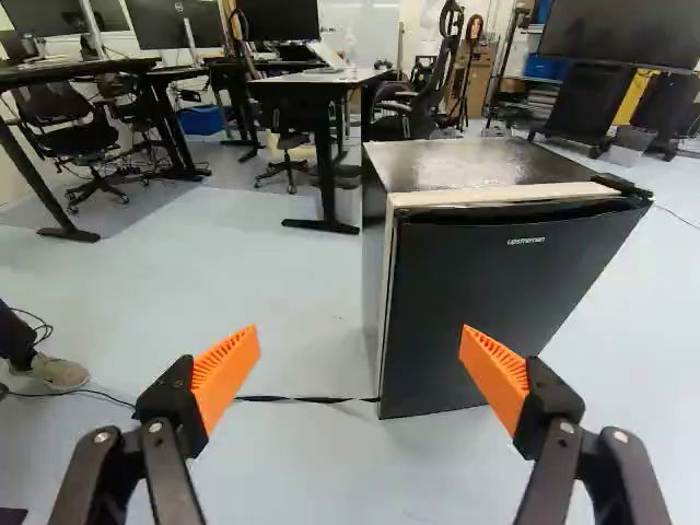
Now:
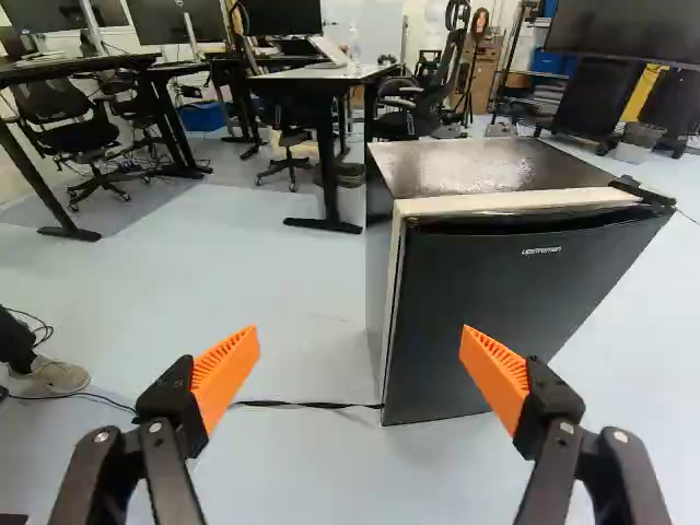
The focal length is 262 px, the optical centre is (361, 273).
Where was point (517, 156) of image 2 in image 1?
[508, 154]
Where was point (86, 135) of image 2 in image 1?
[86, 137]
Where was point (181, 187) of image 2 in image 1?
[180, 189]
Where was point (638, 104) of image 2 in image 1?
[629, 108]
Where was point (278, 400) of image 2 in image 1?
[276, 395]
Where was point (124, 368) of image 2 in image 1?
[123, 365]
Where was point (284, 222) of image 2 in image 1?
[282, 223]
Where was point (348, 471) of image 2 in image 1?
[345, 463]
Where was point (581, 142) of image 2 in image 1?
[574, 146]
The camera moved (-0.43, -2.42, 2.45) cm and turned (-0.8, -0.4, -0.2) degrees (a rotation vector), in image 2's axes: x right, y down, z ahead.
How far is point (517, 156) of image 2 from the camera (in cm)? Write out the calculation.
Match in image 1: (508, 154)
Lens distortion: small
Without the rotation = (508, 154) rotated by (0.8, 0.4, 0.2) degrees = (512, 150)
Parallax in y = 150 - 156 = -6 px, too small to triangulate
Depth by eye: about 58.1 cm
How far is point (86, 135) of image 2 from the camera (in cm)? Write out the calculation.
Match in image 1: (86, 137)
Lens distortion: too large to triangulate
Depth by eye: about 184.9 cm
